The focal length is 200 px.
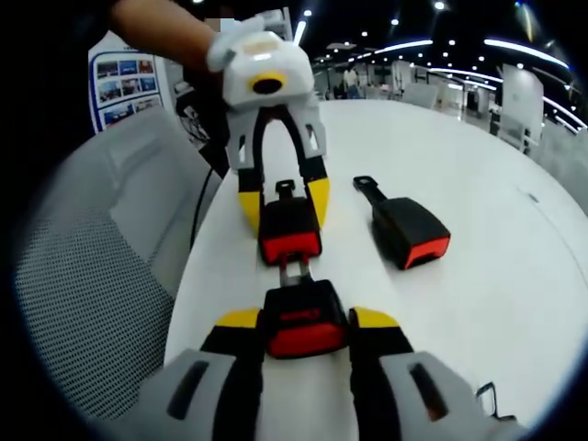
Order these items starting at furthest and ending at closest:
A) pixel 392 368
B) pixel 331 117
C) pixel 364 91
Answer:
1. pixel 364 91
2. pixel 331 117
3. pixel 392 368

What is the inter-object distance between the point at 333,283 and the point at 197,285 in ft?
0.408

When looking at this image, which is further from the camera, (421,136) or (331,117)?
(331,117)

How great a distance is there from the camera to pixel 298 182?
278 millimetres

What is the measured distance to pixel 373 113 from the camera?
730 mm

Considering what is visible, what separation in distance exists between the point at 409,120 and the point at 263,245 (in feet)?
2.529

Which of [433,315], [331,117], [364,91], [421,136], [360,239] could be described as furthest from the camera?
[364,91]

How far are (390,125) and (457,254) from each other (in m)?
0.548

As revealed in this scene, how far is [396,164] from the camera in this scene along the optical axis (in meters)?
0.293

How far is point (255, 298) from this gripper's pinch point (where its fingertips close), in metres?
0.044

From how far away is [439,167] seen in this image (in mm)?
276

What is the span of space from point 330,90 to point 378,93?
1.482 m

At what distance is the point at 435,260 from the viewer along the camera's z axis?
5.59 inches

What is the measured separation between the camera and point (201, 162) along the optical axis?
305 mm

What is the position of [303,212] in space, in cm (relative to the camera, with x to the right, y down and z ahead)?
(0.3, -1.1, 17.4)

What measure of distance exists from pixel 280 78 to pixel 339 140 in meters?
0.358

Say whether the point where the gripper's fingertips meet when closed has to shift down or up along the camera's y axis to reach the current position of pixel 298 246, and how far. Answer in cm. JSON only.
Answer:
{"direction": "up", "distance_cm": 4.4}

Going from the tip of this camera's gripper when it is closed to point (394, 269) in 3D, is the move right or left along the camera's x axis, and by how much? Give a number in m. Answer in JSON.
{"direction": "right", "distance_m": 0.074}

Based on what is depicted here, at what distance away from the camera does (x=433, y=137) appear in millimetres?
425

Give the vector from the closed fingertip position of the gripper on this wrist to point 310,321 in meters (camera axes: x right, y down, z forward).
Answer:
(0.001, -0.007, -0.024)

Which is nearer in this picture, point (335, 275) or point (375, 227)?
point (335, 275)

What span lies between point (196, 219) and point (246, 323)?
8.54 inches

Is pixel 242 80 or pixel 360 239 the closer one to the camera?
pixel 242 80

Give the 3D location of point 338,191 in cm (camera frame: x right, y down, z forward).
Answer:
(4.9, -4.3, 24.5)

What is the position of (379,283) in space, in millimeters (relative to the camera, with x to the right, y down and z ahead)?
(62, 46, 138)

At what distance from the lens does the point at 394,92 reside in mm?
4023

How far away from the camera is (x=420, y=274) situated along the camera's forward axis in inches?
5.35
